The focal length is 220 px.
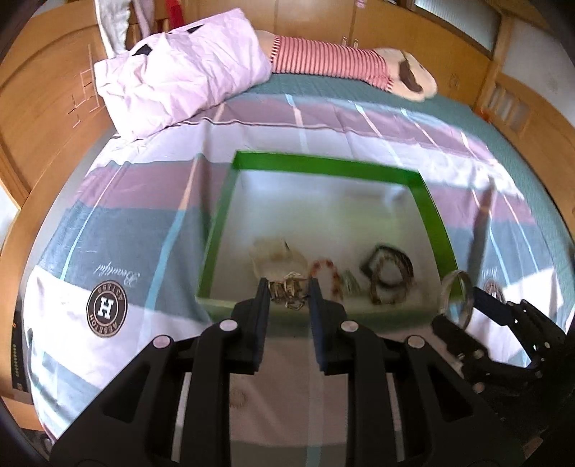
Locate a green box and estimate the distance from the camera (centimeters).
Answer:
(325, 166), 29.8 centimeters

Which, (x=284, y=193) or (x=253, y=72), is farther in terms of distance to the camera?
(x=253, y=72)

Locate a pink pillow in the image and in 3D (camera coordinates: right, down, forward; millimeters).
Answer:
(180, 75), at (-266, -379, 406)

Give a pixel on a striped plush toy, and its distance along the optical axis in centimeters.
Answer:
(341, 65), 72.7 centimeters

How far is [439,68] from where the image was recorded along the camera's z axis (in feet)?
2.721

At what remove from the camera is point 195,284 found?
9.66 inches

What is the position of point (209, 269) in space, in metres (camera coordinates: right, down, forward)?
(-0.075, 0.040, 0.203)

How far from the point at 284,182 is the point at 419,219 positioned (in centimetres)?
21.2

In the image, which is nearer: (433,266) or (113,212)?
(433,266)

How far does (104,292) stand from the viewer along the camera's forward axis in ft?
0.718

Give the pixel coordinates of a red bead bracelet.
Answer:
(325, 268)

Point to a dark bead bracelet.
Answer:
(390, 269)

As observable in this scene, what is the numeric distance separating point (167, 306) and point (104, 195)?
276 mm

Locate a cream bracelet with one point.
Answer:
(275, 253)

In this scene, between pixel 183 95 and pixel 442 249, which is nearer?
pixel 442 249

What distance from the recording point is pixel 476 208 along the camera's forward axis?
0.359 m

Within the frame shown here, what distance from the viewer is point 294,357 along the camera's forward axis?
206 mm

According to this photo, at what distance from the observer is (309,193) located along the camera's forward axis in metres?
0.338

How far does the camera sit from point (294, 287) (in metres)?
0.120

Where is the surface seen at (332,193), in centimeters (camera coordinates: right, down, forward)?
(7.0, -5.4, 33.7)

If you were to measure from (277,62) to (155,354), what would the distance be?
958 mm

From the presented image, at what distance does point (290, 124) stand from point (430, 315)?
0.468m

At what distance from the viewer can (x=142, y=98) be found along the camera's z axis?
15.30 inches
